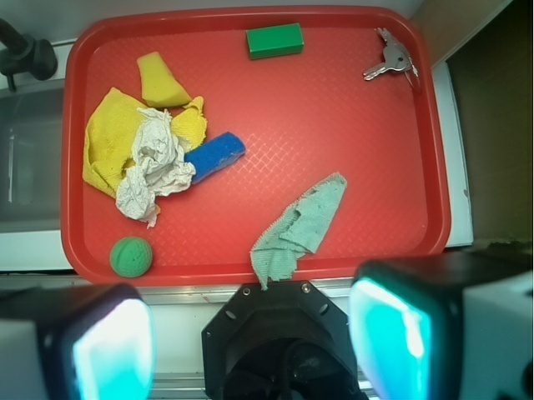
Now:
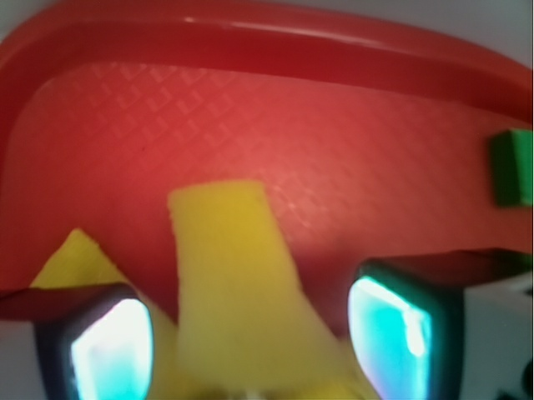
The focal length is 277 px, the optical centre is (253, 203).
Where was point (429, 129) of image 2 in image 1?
[230, 40]
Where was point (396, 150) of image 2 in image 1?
[219, 49]
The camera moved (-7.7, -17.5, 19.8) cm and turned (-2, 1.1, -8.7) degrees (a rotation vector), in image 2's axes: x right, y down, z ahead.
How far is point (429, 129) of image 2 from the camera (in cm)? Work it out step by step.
In image 1: (230, 40)
Lens distortion: too large to triangulate
Depth ≈ 11.3 cm
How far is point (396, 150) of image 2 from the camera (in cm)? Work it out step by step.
In image 1: (219, 49)
Lens distortion: small
Corrected for the turn = (219, 49) rotated by (2, -1.1, 8.7) degrees = (238, 32)
Shift in x = 238 − 396 = -158 px
Pixels from centre = 238 − 253 = -15 px
Depth = (focal length × move right − pixels from centre × move ahead) ÷ shift = (277 × (-7.7) − (-15) × 19.8) ÷ (-158) = (-2132.9 − (-297)) ÷ (-158) = -1835.9 ÷ (-158) = 11.6 cm
